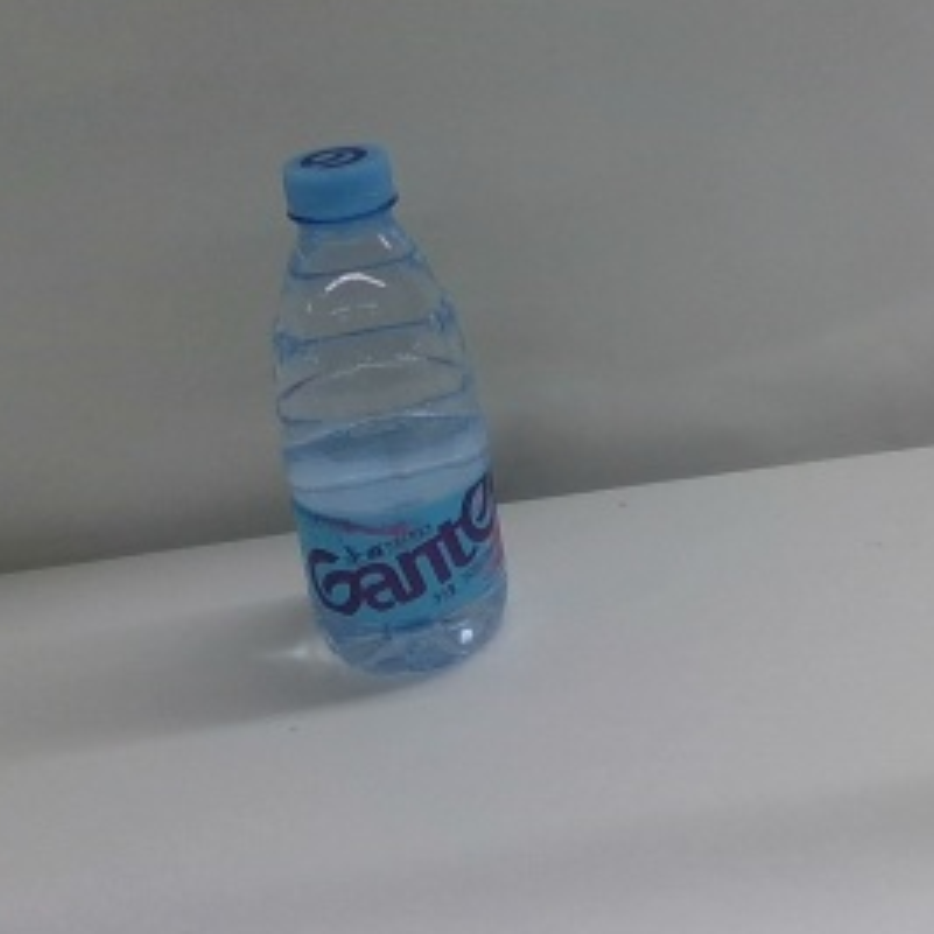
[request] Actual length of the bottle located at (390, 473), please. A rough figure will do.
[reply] 17cm.
